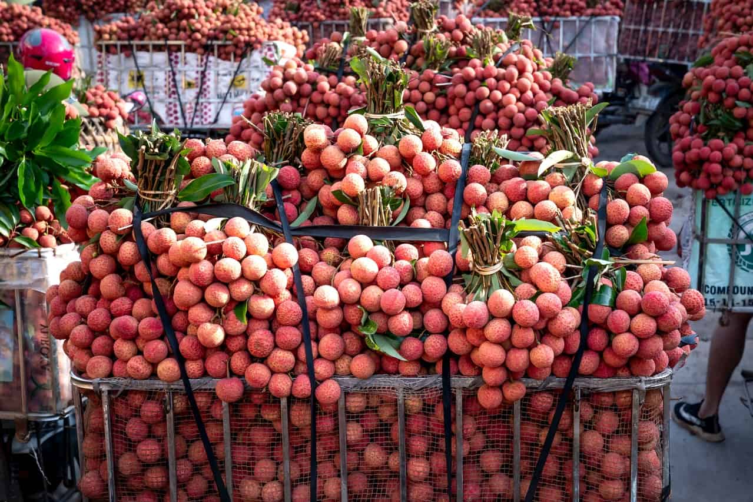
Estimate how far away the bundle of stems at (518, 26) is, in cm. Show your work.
Endpoints: (504, 28), (534, 28)
Real span: about 15.8 cm
Apparent span = 534 - 504 = 30 px
Focal length: about 650 px
Depth = focal length * real span / apparent span = 650 * 15.8 / 30 = 342.3 cm
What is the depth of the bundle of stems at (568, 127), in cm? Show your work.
Endpoints: (578, 102), (579, 157)
Real span: about 16.6 cm
Apparent span = sqrt((579 - 578)^2 + (157 - 102)^2) = 55 px
Depth = focal length * real span / apparent span = 650 * 16.6 / 55 = 196.2 cm
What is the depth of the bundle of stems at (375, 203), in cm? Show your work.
Endpoints: (375, 186), (375, 226)
Real span: about 11.1 cm
Apparent span = 226 - 186 = 40 px
Depth = focal length * real span / apparent span = 650 * 11.1 / 40 = 180.4 cm
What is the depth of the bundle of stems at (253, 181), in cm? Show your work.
Endpoints: (221, 170), (278, 170)
Real span: about 15.7 cm
Apparent span = 278 - 221 = 57 px
Depth = focal length * real span / apparent span = 650 * 15.7 / 57 = 179.0 cm
